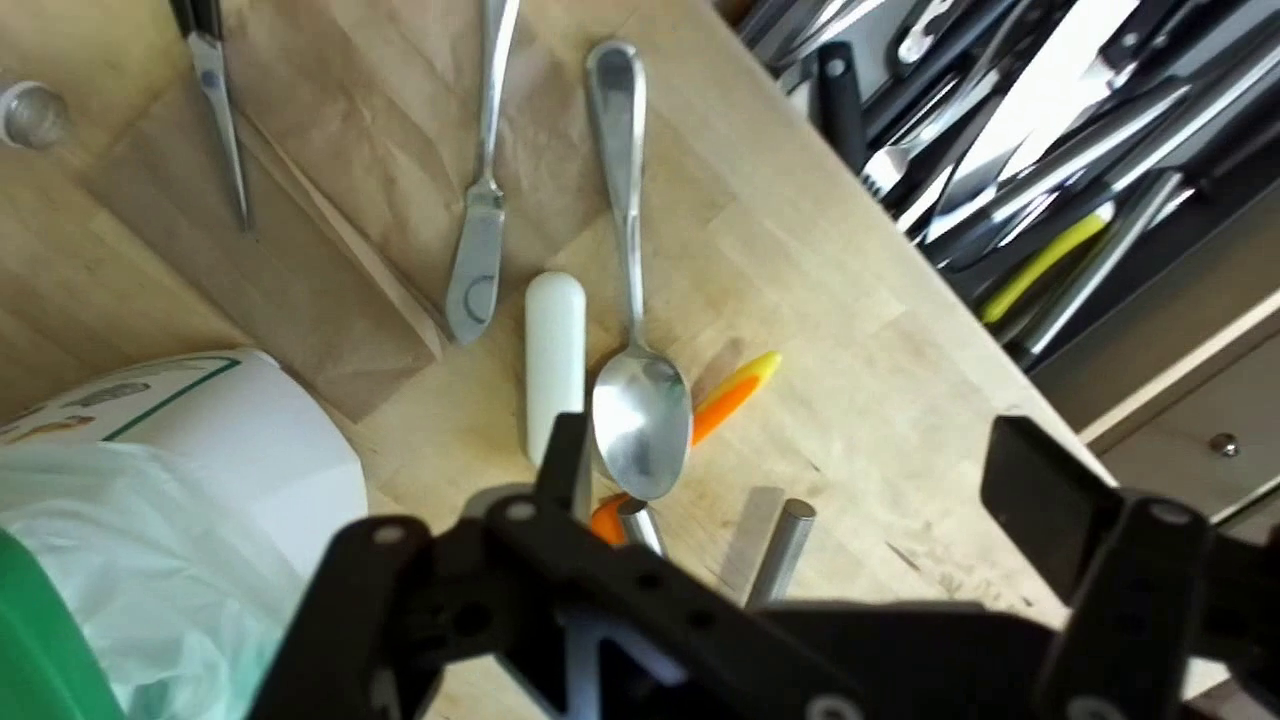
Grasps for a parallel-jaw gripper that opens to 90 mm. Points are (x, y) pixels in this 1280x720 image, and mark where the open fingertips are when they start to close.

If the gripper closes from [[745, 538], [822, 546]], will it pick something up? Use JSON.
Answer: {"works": true}

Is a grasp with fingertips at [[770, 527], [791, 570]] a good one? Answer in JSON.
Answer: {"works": false, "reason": "too_narrow"}

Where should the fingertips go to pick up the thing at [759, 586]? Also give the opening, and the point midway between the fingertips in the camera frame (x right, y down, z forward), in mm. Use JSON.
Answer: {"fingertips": [[747, 544], [811, 559]], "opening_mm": 40, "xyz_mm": [80, 112, 436]}

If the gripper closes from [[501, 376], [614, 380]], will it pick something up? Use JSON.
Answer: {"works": true}

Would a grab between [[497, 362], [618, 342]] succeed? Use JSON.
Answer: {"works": true}

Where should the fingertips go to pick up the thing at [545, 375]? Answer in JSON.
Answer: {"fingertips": [[508, 356], [608, 360]]}

